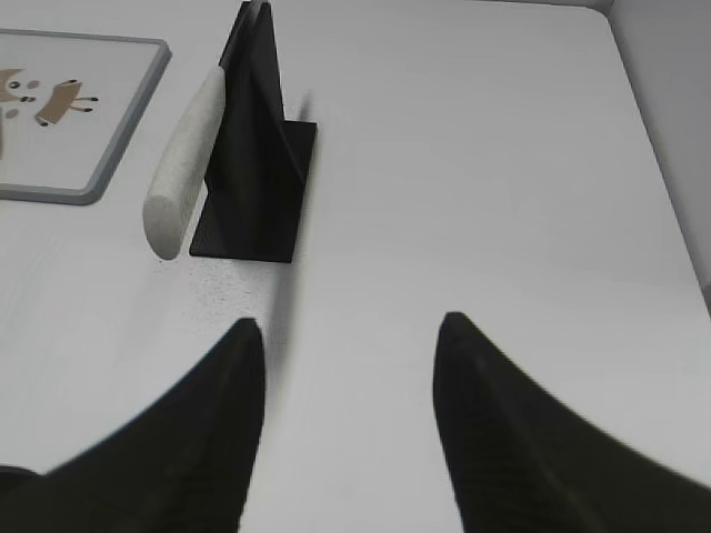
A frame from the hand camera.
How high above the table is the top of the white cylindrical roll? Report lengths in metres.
about 0.147 metres
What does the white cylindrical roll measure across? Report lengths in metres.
about 0.022 metres
